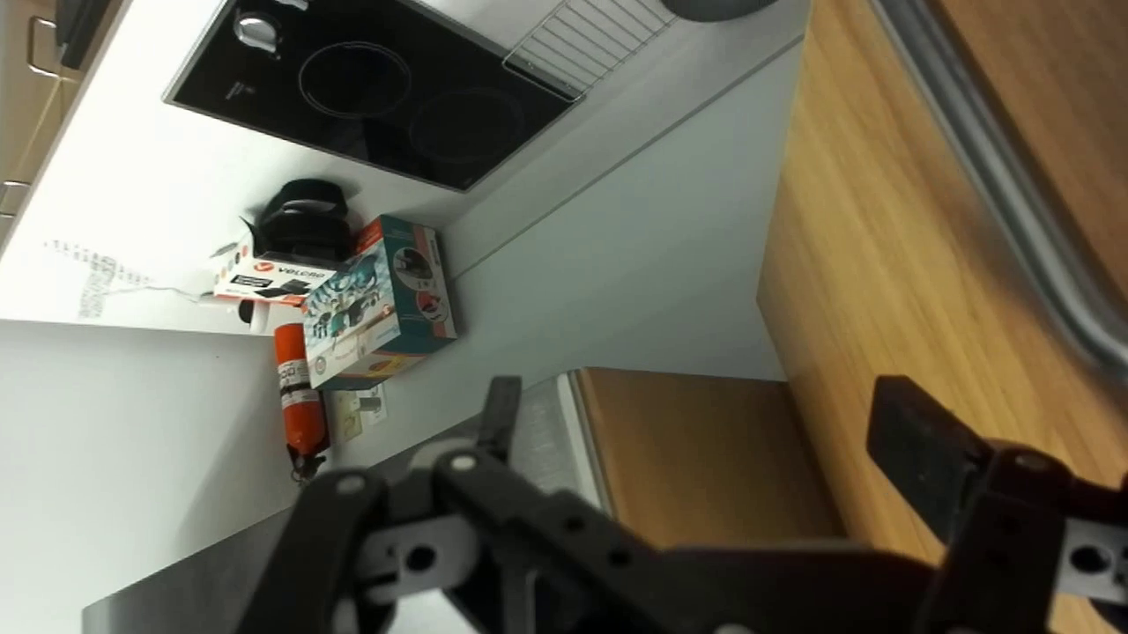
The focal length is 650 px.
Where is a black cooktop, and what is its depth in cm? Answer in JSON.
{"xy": [369, 97], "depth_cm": 90.6}
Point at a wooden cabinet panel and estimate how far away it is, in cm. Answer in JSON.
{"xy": [704, 449], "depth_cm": 36.4}
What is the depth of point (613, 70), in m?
0.988
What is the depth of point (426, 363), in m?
1.371
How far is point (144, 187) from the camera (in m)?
0.976
